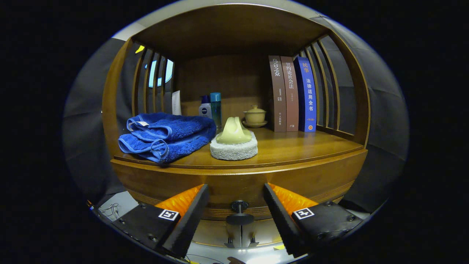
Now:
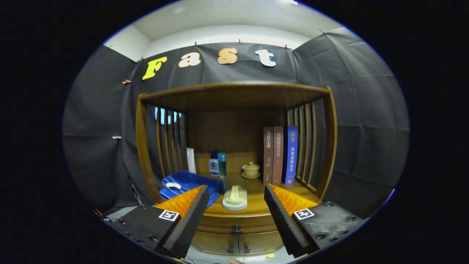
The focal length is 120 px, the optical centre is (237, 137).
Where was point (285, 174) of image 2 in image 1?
[304, 116]
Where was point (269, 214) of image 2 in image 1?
[303, 161]
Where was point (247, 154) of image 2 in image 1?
[249, 100]
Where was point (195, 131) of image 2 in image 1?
[184, 78]
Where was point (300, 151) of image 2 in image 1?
[316, 90]
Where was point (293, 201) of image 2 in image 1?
on the gripper
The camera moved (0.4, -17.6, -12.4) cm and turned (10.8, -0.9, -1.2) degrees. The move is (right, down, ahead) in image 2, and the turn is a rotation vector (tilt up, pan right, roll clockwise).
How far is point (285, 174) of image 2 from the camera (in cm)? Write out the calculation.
In image 1: (304, 116)
Lens distortion: too large to triangulate
Estimated depth ≈ 42.2 cm
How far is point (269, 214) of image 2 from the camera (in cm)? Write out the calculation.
In image 1: (303, 161)
Lens distortion: too large to triangulate
Estimated depth ≈ 25.3 cm
